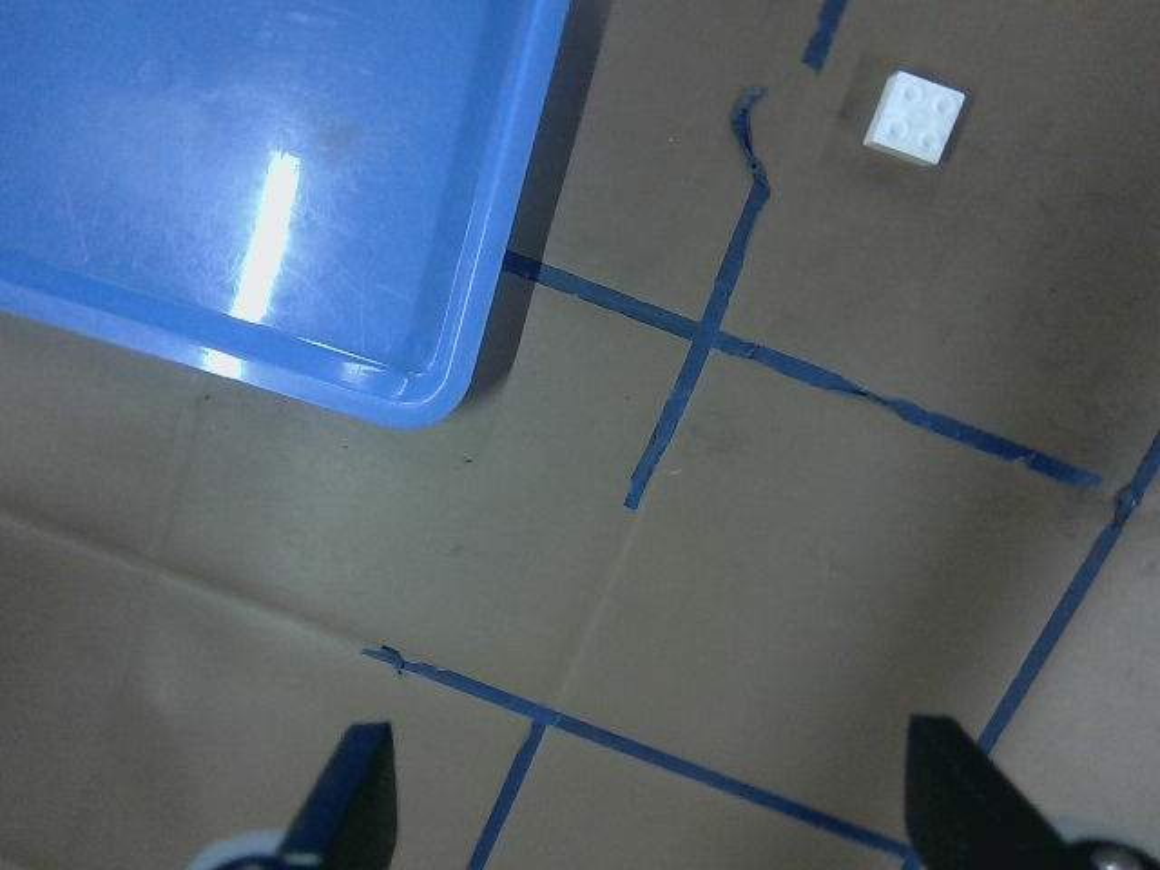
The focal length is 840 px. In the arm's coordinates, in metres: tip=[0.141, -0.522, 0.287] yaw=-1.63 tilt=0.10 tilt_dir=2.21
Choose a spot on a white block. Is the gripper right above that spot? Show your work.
White block: pixel (916, 116)
Spot straight below the gripper: (651, 456)
Gap right in the image ≈ 0.127 m
Gap up in the image ≈ 0.167 m
Image right, in the arm's axes = (cos(yaw), sin(yaw)) = (cos(-1.63), sin(-1.63)) = (-0.059, -0.998)
Image up, in the arm's axes = (-sin(yaw), cos(yaw)) = (0.998, -0.059)
Move = gap right × image right + gap up × image up = 0.127 × (-0.059, -0.998) + 0.167 × (0.998, -0.059) = (0.159, -0.137) m
Goal = tip + move = (0.141, -0.522) + (0.159, -0.137) = (0.300, -0.659) m
Distance to move = √(0.159² + (-0.137)²) = 0.210 m
Lined up (within 0.02 m)? 0.210 ≥ 0.02, so no
